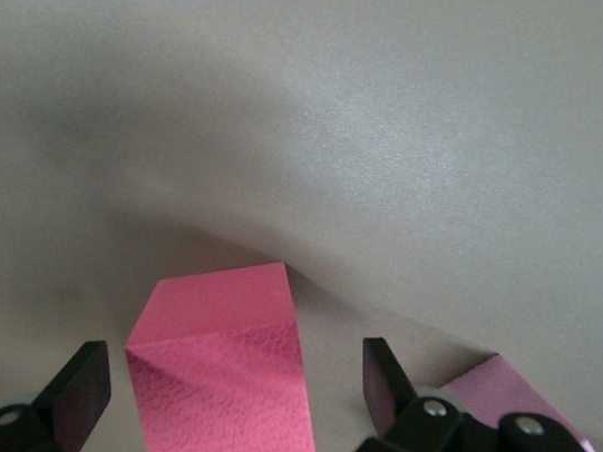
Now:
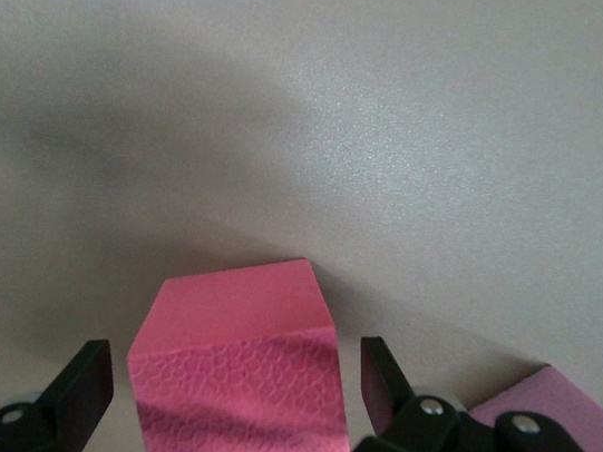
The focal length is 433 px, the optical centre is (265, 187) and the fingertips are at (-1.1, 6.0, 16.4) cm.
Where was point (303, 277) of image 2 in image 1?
[277, 279]
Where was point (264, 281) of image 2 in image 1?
[244, 281]
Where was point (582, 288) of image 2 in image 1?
[527, 287]
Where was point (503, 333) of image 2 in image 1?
[456, 326]
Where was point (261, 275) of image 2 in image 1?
[242, 275]
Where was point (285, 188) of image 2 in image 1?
[275, 186]
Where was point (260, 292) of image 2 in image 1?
[239, 291]
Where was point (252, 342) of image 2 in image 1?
[229, 334]
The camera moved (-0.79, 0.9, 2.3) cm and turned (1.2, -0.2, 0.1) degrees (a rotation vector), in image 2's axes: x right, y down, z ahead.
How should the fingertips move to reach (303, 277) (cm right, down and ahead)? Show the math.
Match in image 1: (277, 279)
Lens distortion: small
Corrected for the turn = (277, 279) rotated by (-1.2, 0.2, -0.1) degrees = (279, 289)
Shift in x = 279 − 303 = -24 px
Pixels from centre = 279 − 265 = 14 px
Depth = (focal length × move right − pixels from centre × move ahead) ÷ shift = (433 × (-0.79) − 14 × 2.3) ÷ (-24) = (-342.07 − 32.2) ÷ (-24) = -374.27 ÷ (-24) = 15.6 cm
Right of the camera = (x − centre x) × depth ÷ focal length = (303 − 265) × 15.6 ÷ 433 = 1.4 cm
Down from the camera = (y − centre y) × depth ÷ focal length = (277 − 187) × 15.6 ÷ 433 = 3.2 cm
Offset = (right, down, depth) − fingertips = (1.4, 3.2, 15.6) − (-1.1, 6.0, 16.4) = (2.5, -2.8, -0.8) cm
Between the fingers? no
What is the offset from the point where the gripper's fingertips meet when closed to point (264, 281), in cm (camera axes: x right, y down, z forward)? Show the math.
Match in image 1: (244, 281)
Lens distortion: small
Corrected for the turn = (244, 281) rotated by (-1.2, 0.2, -0.1) degrees = (246, 291)
Shift in x = 246 − 264 = -18 px
Pixels from centre = 246 − 265 = -19 px
Depth = (focal length × move right − pixels from centre × move ahead) ÷ shift = (433 × (-0.79) − (-19) × 2.3) ÷ (-18) = (-342.07 − (-43.7)) ÷ (-18) = -298.37 ÷ (-18) = 16.6 cm
Right of the camera = (x − centre x) × depth ÷ focal length = (264 − 265) × 16.6 ÷ 433 = 0.0 cm
Down from the camera = (y − centre y) × depth ÷ focal length = (281 − 187) × 16.6 ÷ 433 = 3.6 cm
Offset = (right, down, depth) − fingertips = (0.0, 3.6, 16.6) − (-1.1, 6.0, 16.4) = (1.1, -2.4, 0.2) cm
Between the fingers? no
